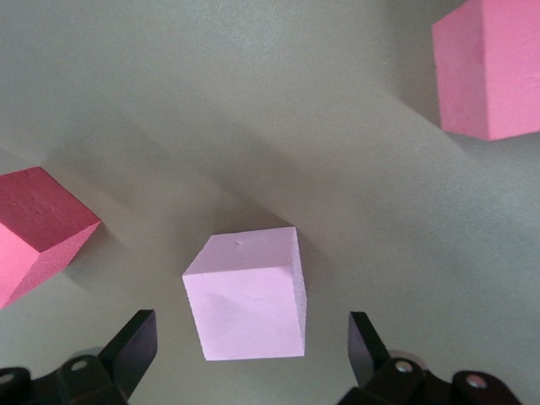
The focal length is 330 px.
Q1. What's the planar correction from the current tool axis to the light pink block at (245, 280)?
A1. Left 5 mm and up 20 mm.

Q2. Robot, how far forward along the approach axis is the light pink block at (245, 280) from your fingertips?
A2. 18 mm.

